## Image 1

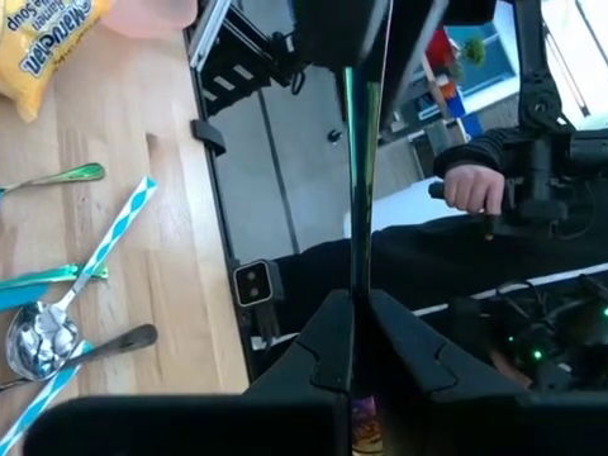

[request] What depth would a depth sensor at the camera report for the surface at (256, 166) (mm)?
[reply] roughly 2381 mm
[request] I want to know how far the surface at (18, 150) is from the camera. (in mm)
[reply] roughly 307 mm
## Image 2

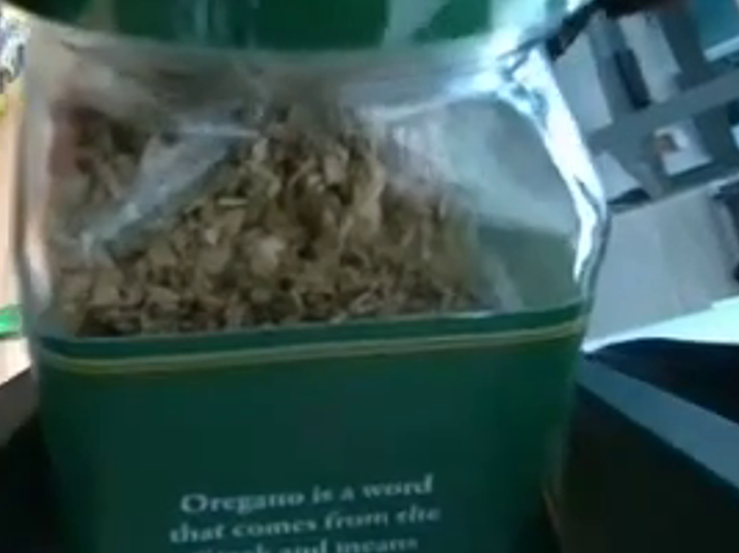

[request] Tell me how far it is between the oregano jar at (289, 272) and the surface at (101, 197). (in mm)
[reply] roughly 15 mm
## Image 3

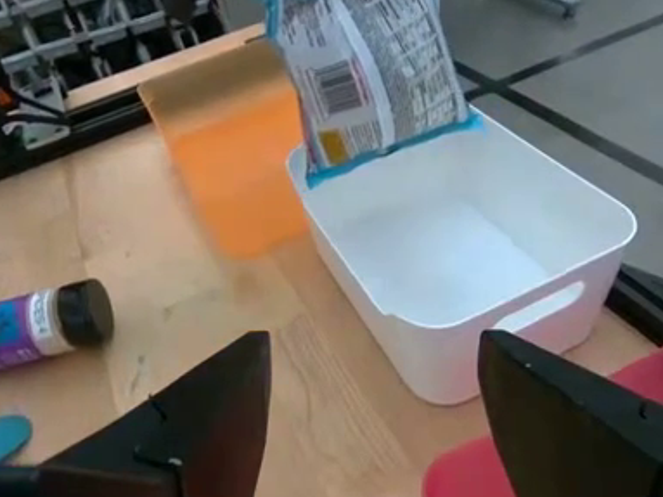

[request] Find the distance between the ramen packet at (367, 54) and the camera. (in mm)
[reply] roughly 315 mm
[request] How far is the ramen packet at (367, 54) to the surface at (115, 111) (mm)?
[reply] roughly 436 mm
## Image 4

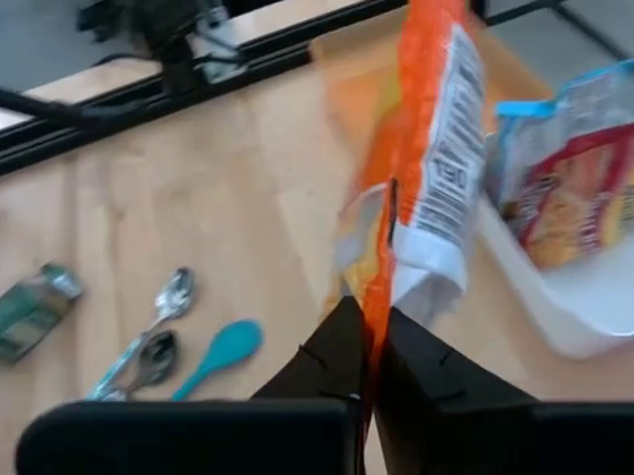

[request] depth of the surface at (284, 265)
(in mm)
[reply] roughly 434 mm
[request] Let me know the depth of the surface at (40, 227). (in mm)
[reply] roughly 522 mm
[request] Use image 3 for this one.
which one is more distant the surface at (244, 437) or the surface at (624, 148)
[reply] the surface at (624, 148)
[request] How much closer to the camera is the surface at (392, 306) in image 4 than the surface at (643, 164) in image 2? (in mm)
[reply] 3699 mm
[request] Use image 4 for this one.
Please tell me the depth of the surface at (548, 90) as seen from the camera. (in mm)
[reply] roughly 427 mm
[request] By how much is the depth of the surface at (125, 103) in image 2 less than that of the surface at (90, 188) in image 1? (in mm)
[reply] 286 mm
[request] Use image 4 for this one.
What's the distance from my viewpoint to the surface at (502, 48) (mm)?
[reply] roughly 466 mm
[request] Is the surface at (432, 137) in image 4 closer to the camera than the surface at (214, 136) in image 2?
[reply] no
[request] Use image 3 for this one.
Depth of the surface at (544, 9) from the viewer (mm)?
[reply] roughly 2817 mm
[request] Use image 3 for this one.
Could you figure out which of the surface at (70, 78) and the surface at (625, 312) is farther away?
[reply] the surface at (70, 78)
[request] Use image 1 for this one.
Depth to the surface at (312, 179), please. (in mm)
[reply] roughly 3023 mm
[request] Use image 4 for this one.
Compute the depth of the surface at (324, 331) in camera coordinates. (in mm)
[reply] roughly 82 mm
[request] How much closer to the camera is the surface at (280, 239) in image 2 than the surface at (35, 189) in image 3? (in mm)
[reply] 513 mm
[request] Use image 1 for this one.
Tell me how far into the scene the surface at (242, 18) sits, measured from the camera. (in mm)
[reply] roughly 703 mm
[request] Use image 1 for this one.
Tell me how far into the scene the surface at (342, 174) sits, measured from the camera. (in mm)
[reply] roughly 3631 mm
